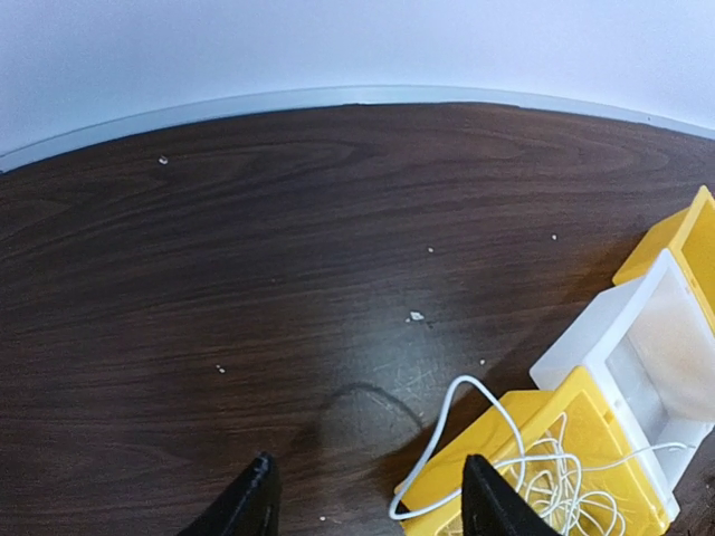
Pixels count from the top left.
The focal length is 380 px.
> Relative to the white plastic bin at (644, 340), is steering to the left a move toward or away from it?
away from
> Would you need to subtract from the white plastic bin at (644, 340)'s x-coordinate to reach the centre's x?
yes
